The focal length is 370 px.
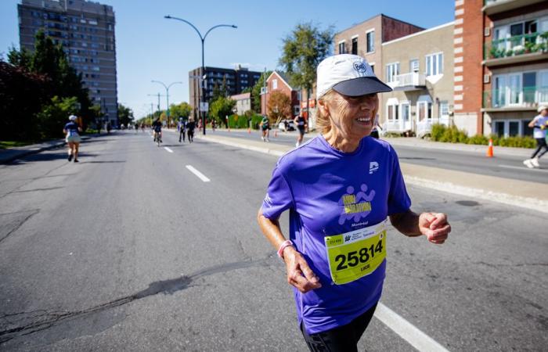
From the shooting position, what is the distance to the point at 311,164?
1.79m

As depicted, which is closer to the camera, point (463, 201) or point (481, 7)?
point (463, 201)

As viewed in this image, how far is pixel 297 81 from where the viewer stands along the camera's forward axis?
52156 mm

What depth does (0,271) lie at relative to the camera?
14.2ft

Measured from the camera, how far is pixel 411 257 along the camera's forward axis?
14.6 ft

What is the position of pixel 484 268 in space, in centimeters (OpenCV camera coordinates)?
(232, 102, 410)

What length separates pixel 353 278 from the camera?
1834mm

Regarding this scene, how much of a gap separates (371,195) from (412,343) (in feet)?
4.94

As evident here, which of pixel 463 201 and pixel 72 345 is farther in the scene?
pixel 463 201

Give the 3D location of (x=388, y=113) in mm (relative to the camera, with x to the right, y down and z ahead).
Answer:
(12368, -6712, 40250)

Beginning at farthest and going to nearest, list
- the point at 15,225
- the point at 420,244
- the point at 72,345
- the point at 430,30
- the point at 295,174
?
the point at 430,30 > the point at 15,225 > the point at 420,244 > the point at 72,345 > the point at 295,174

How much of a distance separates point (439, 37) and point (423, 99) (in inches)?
220

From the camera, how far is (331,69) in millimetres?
1820

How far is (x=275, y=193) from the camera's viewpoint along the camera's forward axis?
1876mm

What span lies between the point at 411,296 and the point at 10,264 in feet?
15.2

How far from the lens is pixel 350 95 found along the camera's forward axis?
5.65ft

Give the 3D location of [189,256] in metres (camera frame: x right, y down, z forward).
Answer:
(-1.07, 1.02, 4.73)

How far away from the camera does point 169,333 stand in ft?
9.68

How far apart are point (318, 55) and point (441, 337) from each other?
51.9m

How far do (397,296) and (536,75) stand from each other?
28.9 meters

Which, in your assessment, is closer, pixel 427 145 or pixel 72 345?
pixel 72 345

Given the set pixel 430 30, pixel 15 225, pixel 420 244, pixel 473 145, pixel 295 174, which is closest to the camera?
pixel 295 174

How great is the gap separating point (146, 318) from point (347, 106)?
2.55 m
